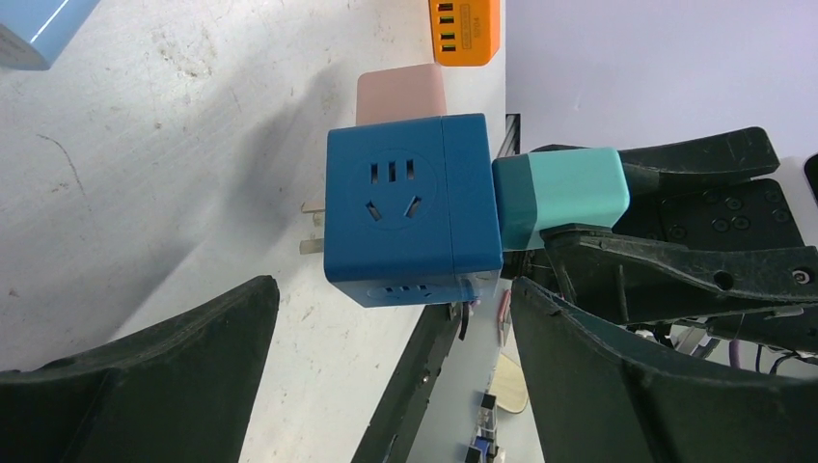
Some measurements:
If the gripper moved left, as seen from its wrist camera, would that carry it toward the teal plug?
No
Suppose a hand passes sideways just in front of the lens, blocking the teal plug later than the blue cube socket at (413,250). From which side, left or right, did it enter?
Left
